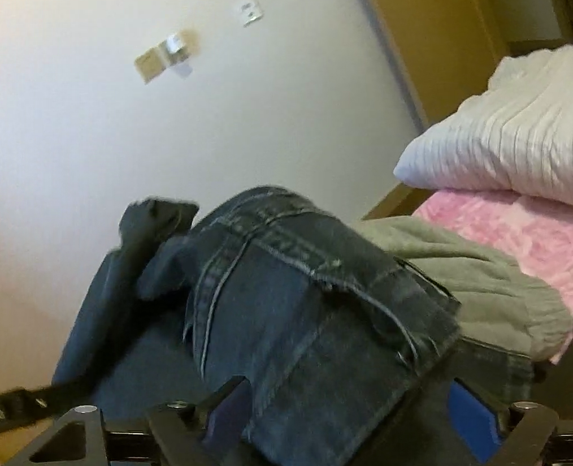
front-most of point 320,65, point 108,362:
Point 108,362.
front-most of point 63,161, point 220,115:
Point 63,161.
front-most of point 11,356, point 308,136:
Point 11,356.
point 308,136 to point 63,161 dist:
84.0 cm.
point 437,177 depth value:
72.7 cm.
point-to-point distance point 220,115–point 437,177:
81.8 cm.
